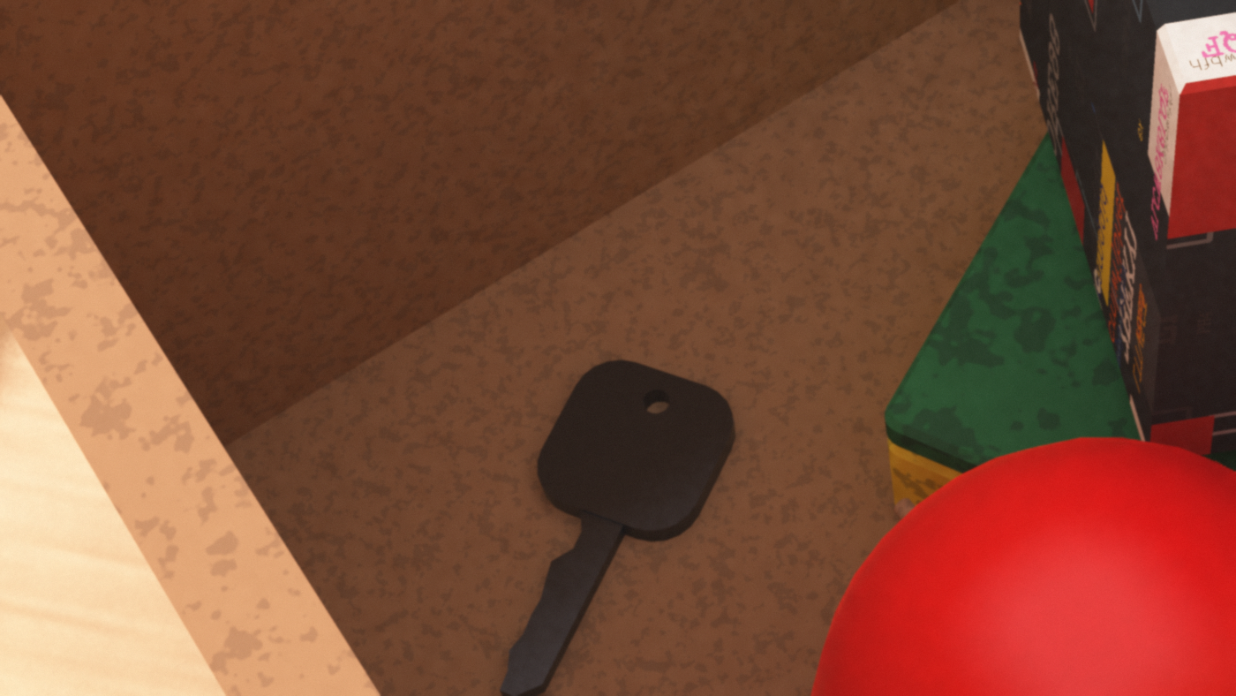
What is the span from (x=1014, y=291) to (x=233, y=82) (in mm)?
108

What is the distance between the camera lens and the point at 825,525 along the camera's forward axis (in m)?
0.352

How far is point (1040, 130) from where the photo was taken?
1.253 ft

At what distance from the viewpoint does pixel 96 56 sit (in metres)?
0.303

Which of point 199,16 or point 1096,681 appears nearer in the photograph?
point 1096,681

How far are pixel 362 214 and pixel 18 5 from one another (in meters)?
0.074

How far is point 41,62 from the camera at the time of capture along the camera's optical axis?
0.298m

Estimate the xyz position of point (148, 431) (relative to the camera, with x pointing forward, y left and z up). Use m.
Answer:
(0.177, 0.033, -0.006)

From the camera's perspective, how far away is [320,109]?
33.2 centimetres

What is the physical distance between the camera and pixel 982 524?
27.4 cm

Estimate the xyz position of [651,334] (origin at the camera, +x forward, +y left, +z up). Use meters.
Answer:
(0.373, -0.005, 0.002)

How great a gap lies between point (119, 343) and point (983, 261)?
0.590 ft

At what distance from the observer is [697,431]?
359 millimetres

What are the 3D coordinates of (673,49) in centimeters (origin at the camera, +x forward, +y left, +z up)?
(36.5, -0.8, 4.4)

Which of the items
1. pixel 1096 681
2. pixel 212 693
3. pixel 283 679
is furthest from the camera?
pixel 212 693

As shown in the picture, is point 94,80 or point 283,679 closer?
point 283,679

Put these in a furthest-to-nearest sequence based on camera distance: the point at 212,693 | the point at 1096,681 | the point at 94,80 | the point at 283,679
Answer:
1. the point at 212,693
2. the point at 94,80
3. the point at 1096,681
4. the point at 283,679

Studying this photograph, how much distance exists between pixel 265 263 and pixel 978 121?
114 millimetres

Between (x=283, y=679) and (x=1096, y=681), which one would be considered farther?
(x=1096, y=681)

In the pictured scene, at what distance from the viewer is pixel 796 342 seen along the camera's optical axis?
36.9 cm

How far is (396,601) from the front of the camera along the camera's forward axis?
1.168 feet

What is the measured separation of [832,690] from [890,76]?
13.9cm

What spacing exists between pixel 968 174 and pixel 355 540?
0.108 meters
